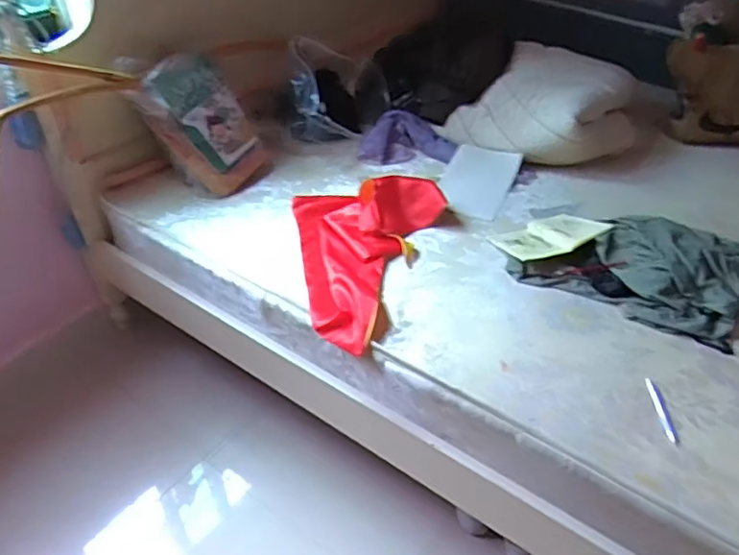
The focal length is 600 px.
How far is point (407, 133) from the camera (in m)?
1.756
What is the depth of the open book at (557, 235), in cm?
145.7
